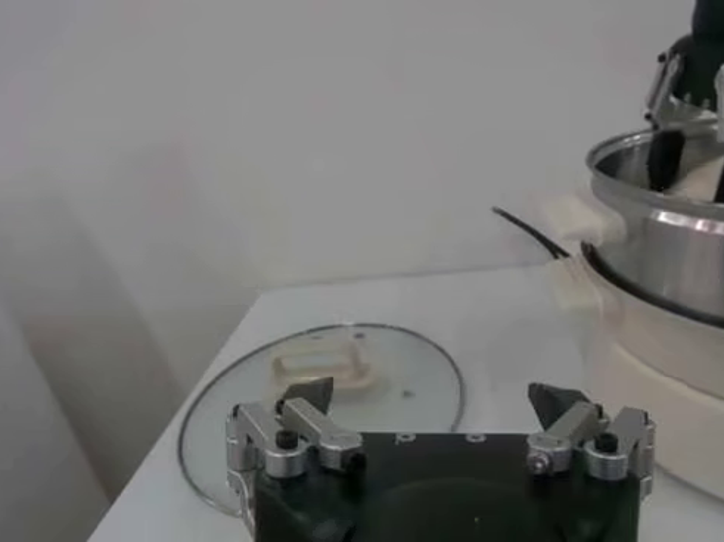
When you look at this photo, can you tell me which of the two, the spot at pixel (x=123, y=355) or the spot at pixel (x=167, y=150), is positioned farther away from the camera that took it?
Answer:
spot at pixel (x=123, y=355)
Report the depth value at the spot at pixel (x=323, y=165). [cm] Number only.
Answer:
66.9
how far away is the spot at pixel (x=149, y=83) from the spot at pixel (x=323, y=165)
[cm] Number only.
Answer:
24.4
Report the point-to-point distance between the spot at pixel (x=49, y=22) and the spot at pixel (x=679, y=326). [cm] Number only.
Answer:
76.4
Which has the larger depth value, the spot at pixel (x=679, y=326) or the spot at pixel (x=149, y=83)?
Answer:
spot at pixel (x=149, y=83)
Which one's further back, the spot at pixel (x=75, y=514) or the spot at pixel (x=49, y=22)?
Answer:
spot at pixel (x=75, y=514)
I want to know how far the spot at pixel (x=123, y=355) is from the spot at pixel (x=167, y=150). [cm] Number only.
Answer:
37.4
